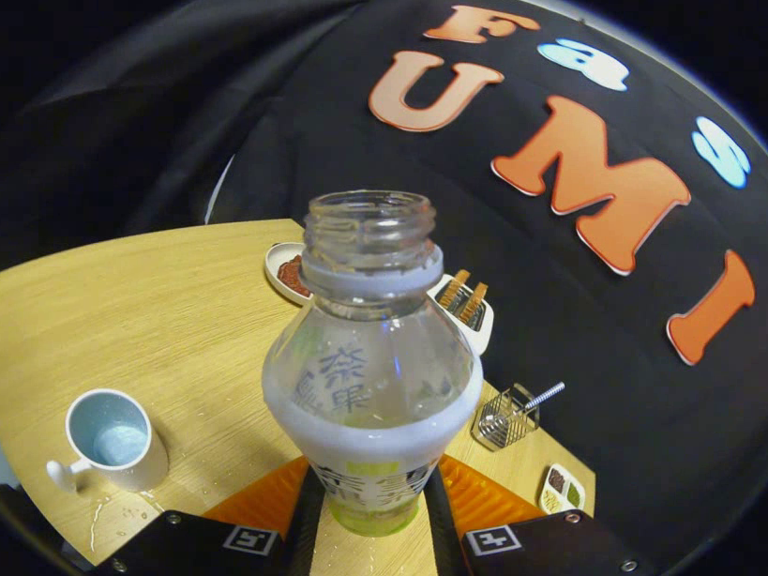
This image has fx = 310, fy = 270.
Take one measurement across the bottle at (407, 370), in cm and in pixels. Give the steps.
Actual span ≈ 5.9 cm
Edge pixels: (282, 333), (480, 392)
Span in the image = √((480 − 282)² + (392 − 333)²) = 207 px
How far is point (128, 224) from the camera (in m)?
0.656
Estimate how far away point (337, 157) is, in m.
0.678
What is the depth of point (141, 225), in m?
0.697
